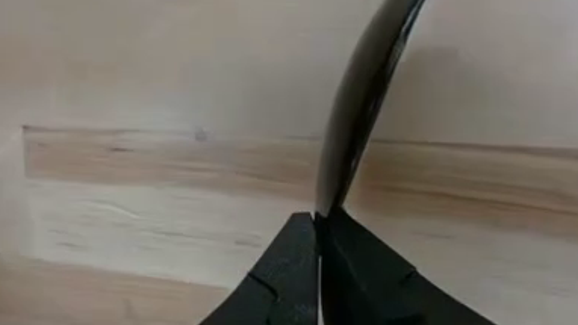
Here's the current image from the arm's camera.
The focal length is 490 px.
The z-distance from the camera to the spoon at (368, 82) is 113mm.
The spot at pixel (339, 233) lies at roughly 92mm from the camera.
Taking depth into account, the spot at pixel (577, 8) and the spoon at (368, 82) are 44mm apart.
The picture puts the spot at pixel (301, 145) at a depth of 121mm.
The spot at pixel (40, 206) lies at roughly 148mm from the camera.
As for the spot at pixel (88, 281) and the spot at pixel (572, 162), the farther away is the spot at pixel (88, 281).
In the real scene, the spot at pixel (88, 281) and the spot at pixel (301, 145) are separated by 81mm, point to point.
